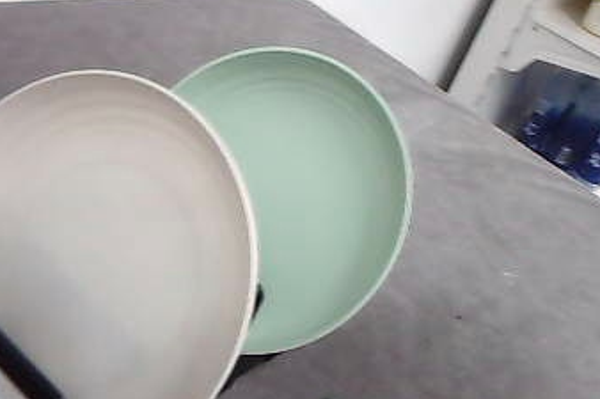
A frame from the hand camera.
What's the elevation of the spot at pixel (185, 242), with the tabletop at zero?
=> approximately 0.124 m
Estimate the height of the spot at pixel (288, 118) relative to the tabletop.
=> approximately 0.130 m
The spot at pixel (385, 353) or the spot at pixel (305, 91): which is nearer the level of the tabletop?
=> the spot at pixel (385, 353)
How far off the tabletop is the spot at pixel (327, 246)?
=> approximately 0.085 m
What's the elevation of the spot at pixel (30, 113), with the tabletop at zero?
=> approximately 0.134 m
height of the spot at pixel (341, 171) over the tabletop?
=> approximately 0.120 m
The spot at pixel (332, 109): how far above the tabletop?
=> approximately 0.149 m
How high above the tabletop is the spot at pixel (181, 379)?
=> approximately 0.086 m
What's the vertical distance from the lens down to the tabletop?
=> approximately 0.378 m
